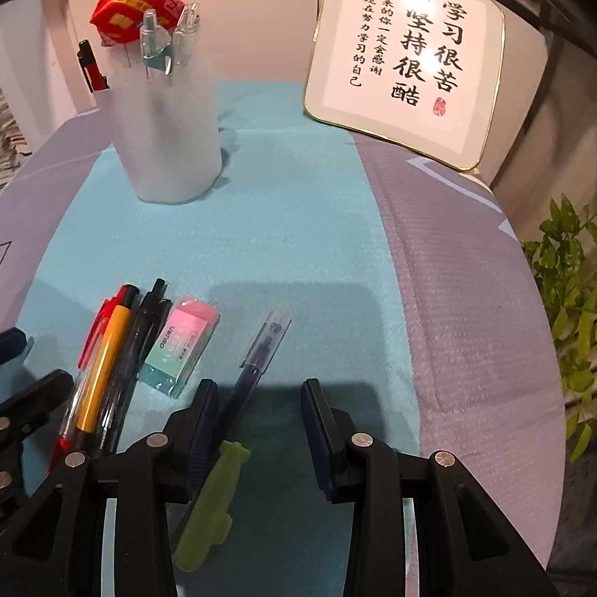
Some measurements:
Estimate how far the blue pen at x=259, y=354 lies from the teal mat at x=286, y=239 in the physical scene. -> 7.3 centimetres
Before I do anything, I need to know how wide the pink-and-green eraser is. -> 2.2 centimetres
